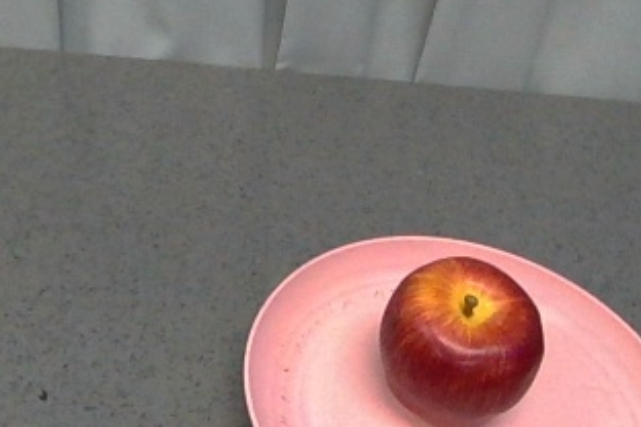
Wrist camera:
the apple at (463,327) camera depth - 394 millimeters.
the apple at (463,327) measured width - 78 millimeters.
